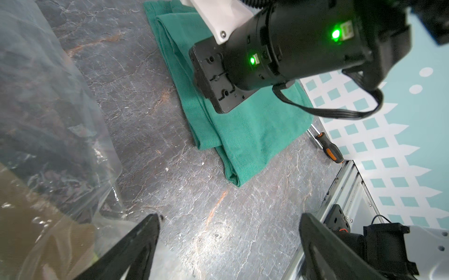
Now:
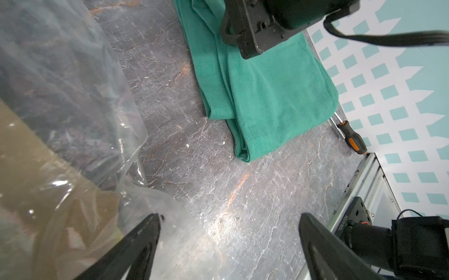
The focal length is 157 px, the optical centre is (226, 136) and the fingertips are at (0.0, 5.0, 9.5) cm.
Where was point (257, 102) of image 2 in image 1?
[241, 131]
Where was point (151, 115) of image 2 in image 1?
[131, 143]
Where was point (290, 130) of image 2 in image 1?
[272, 150]
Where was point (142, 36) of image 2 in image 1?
[122, 69]
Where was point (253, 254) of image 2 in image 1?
[232, 270]
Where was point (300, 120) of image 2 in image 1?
[281, 138]
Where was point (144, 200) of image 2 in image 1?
[118, 230]
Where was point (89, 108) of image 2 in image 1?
[65, 151]
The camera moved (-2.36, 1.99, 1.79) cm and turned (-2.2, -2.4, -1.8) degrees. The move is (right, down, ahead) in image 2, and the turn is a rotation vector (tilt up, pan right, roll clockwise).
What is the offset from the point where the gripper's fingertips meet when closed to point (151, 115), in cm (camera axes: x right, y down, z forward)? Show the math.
Match in image 1: (131, 143)
Lens distortion: small, but non-square pixels can throw off triangulation
Depth ~ 18.4 cm
Right of the camera ~ -8.8 cm
Down from the camera ~ -2.3 cm
From the fingertips = (right, down, depth) - fingertips = (-8.8, -2.3, 18.4) - (0.0, 5.0, 9.5) = (-8.8, -7.3, 8.9) cm
Would closing now pinch that exact spot? no
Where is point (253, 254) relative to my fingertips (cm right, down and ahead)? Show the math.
Match in image 1: (232, 270)
Lens distortion: small
Corrected for the turn = (232, 270) rotated by (2.2, 2.4, 1.8) degrees = (234, 260)
Shift in x = 234 - 253 = -19 px
Pixels from centre = 234 - 226 = 8 px
Depth = (focal length * move right - pixels from centre * move ahead) / shift = (157 * (-2.36) - 8 * 1.79) / (-19) = (-370.52 - 14.32) / (-19) = -384.84 / (-19) = 20.3 cm
Right of the camera ~ 3.5 cm
Down from the camera ~ 14.4 cm
From the fingertips = (right, down, depth) - fingertips = (3.5, 14.4, 20.3) - (0.0, 5.0, 9.5) = (3.5, 9.4, 10.8) cm
Would closing now pinch that exact spot? no
